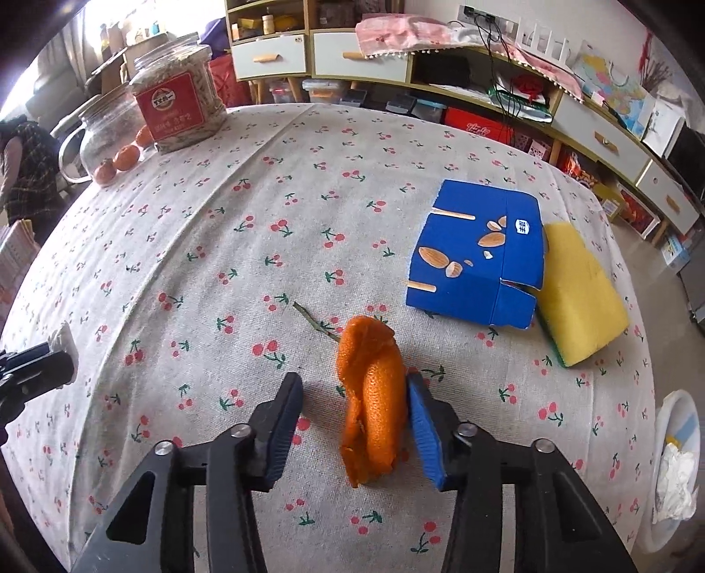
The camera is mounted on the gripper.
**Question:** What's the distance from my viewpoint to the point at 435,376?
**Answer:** 126 mm

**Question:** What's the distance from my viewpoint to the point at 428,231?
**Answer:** 143 mm

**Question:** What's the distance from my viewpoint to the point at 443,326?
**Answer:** 138 mm

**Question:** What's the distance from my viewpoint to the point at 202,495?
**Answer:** 94 mm

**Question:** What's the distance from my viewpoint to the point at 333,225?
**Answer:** 171 mm

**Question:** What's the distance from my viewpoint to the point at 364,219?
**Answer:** 174 mm

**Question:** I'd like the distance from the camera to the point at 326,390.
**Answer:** 123 mm

